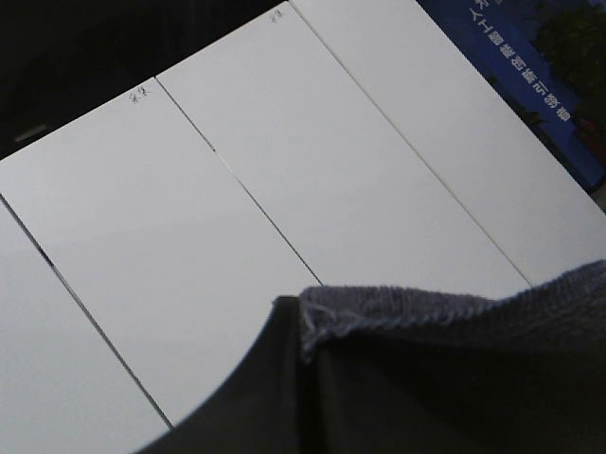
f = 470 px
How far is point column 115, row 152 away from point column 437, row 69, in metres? 0.82 metres.
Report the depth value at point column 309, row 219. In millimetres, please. 1031 millimetres.
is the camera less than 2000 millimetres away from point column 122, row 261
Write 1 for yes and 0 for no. 1
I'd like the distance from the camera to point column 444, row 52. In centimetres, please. 124 centimetres.
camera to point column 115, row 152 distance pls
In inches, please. 38 inches.
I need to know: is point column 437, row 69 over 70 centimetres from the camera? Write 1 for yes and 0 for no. 1
